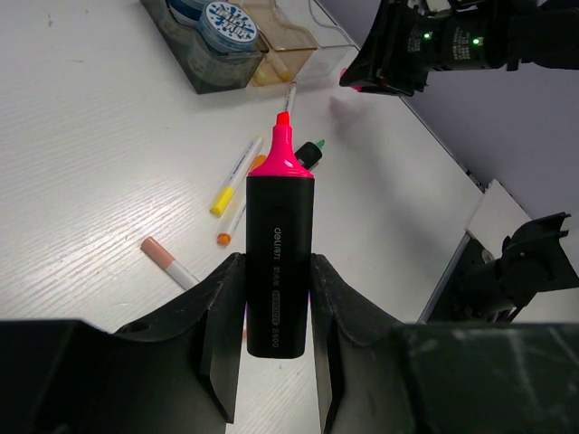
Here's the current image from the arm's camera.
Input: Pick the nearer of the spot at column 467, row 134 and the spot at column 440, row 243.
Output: spot at column 440, row 243
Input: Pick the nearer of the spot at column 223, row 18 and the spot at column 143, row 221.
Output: spot at column 143, row 221
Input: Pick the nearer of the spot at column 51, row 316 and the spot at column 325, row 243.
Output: spot at column 51, row 316
